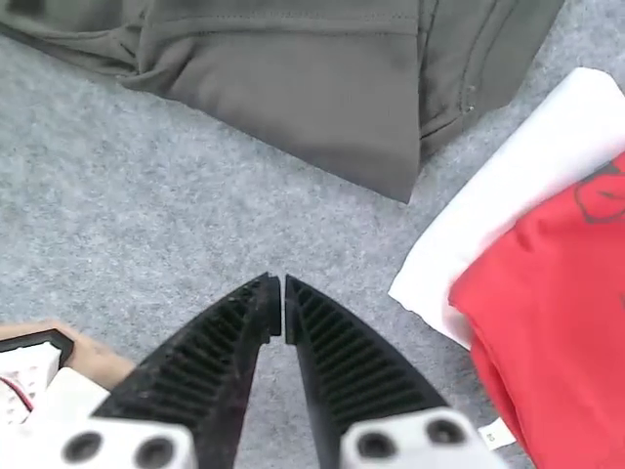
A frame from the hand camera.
[request] Estimate how far from the lens the white shirt at (507, 215) is. Give it in cm.
[reply] Roughly 22.1 cm
[request] Tell me whether pixel (420, 143) is closer to the camera than pixel (200, 388). Reply YES or NO.
[reply] NO
[request] At what distance from the camera does pixel (307, 129) appear? Give it in cm.
[reply] Roughly 21.6 cm
[request] Give me the depth of pixel (527, 343). Give it in cm.
[reply] Roughly 21.3 cm
[request] Estimate the distance between the camera and pixel (603, 38). Give it in cm.
[reply] Roughly 21.1 cm
[request] Guess how far pixel (337, 127) is from the lens. Give it in cm.
[reply] Roughly 21.6 cm
[request] From this vantage point, how far off is pixel (79, 309)? Give it in cm.
[reply] Roughly 24.2 cm
[request] distance from pixel (79, 309) to the white shirt at (507, 215)? Give it in cm.
[reply] Roughly 23.0 cm
